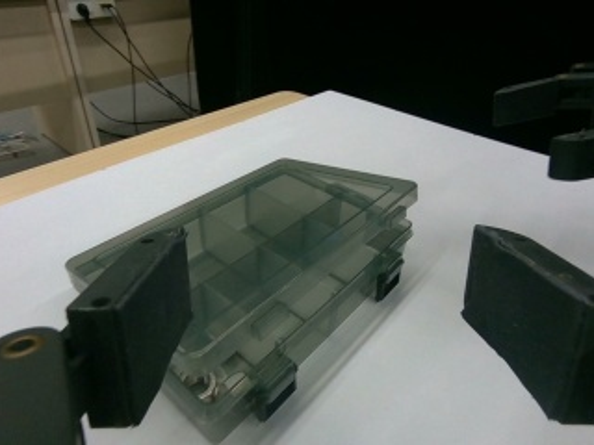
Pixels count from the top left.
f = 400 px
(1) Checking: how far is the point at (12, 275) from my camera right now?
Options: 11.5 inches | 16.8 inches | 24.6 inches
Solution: 11.5 inches
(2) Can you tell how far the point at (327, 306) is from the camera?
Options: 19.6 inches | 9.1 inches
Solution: 9.1 inches
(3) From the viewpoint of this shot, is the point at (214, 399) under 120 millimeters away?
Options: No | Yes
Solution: No
